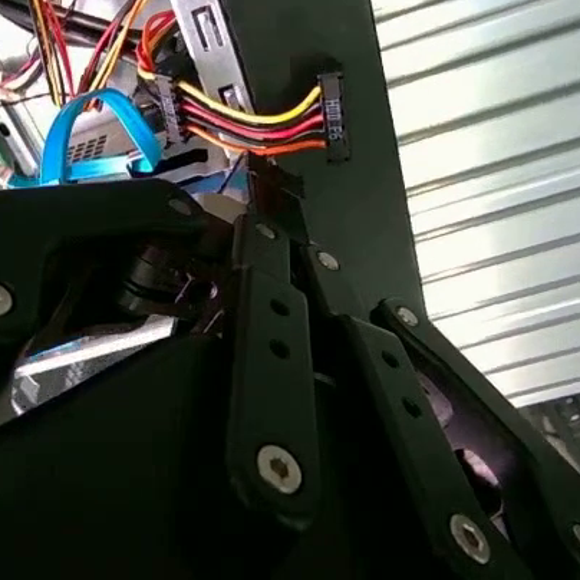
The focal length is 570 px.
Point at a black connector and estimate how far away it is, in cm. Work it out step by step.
Position in the image: (330, 81)
Endpoints: (330, 74), (339, 161)
Size in pixels = √((339 − 330)² + (161 − 74)²) = 87 px
Actual size ≈ 2.2 cm
Distance from the camera = focal length × actual size ÷ size in pixels = 570 × 2.2 ÷ 87 = 14.4 cm
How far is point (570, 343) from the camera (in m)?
0.459
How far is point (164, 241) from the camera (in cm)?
10.8
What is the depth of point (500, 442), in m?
0.098
